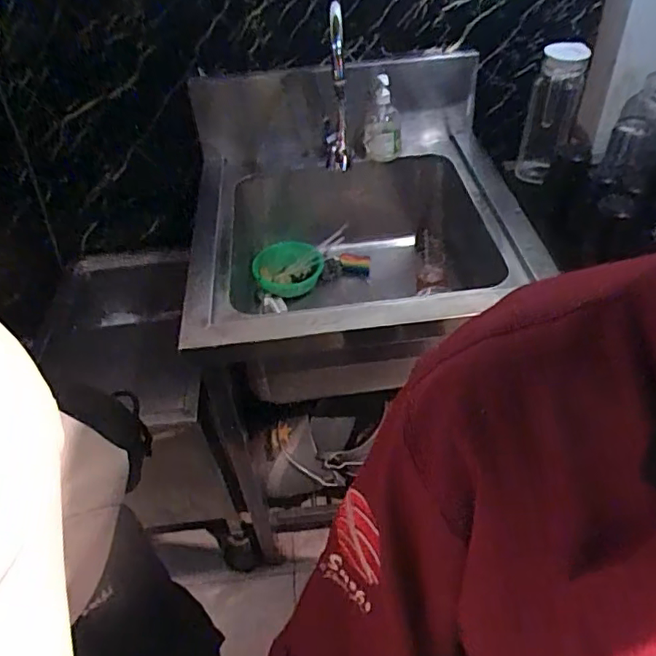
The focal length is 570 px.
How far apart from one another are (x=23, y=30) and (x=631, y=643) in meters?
1.537

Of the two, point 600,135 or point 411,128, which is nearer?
point 600,135

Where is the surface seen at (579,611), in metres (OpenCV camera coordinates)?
(0.122, 0.138, 0.275)

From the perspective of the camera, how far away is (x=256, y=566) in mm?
1471

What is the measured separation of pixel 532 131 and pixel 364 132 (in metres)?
0.368

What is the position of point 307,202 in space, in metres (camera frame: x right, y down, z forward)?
(-0.050, -0.317, 1.431)

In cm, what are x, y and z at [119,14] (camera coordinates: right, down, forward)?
(-43.6, -65.5, 118.6)

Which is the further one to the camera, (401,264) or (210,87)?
(401,264)

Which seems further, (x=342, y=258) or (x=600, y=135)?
(x=342, y=258)

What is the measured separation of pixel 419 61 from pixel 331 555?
1.165 m

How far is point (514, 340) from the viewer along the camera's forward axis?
0.878ft

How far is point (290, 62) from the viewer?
1.237m

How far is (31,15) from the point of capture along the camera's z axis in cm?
123.5

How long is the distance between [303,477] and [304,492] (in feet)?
0.172

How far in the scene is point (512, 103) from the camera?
1327mm

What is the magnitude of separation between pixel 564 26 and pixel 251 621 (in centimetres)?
160.1

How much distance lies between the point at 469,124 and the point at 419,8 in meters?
0.294

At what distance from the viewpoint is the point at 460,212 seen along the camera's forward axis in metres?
1.346

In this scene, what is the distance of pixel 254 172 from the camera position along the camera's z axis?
135.5cm

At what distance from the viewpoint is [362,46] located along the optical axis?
4.018 ft

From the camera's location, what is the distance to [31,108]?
129.4cm
